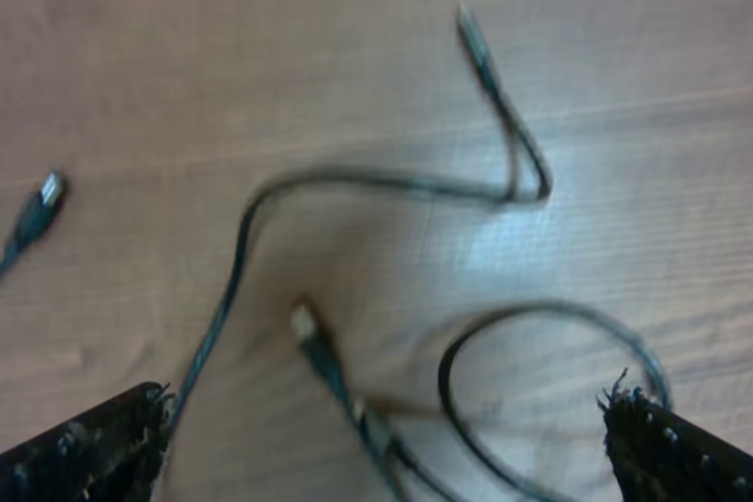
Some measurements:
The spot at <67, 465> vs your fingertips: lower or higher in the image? Lower.
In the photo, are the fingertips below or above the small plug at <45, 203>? Below.
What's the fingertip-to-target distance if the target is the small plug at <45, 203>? 24.5 cm.
